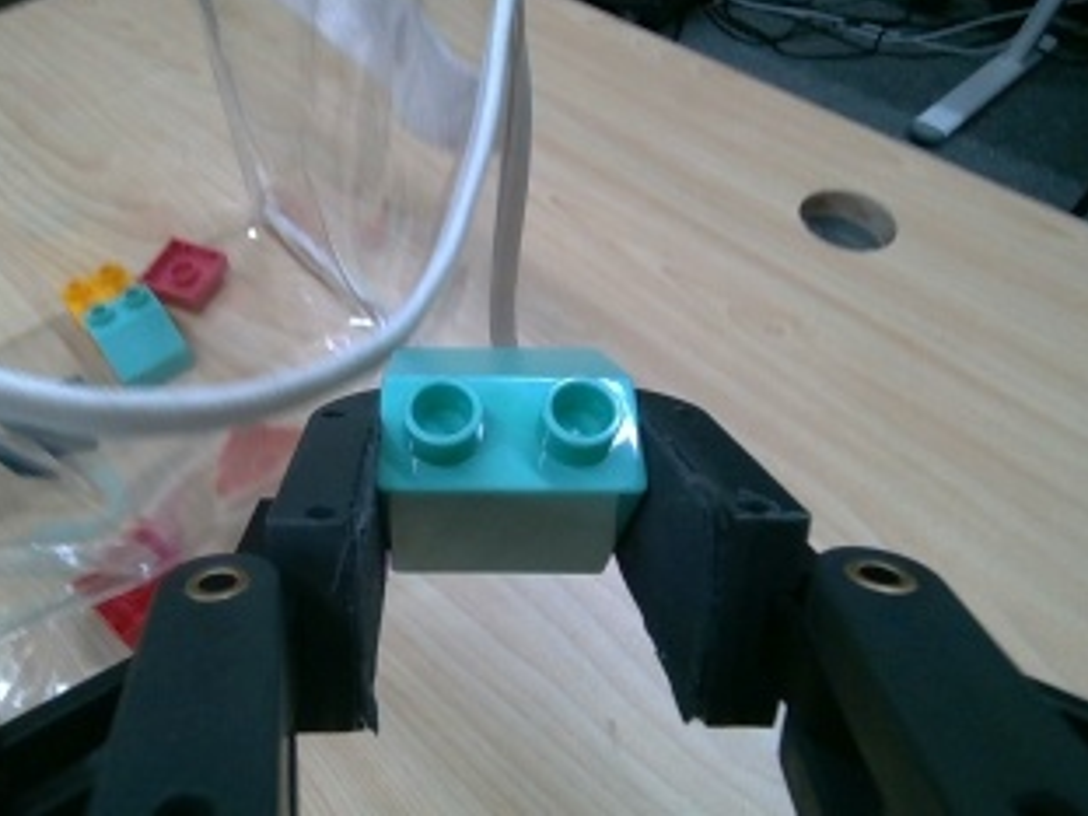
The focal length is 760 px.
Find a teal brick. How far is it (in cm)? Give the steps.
Position in the image: (131, 327)
Edge pixels: (106, 360), (171, 318)
Span in the image = √((171 − 106)² + (360 − 318)²) = 77 px
True span ≈ 3.3 cm
Distance = focal length × true span ÷ span in the image = 760 × 3.3 ÷ 77 = 32.6 cm
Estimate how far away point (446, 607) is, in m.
0.279
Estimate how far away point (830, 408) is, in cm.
33.0
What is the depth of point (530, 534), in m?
0.094
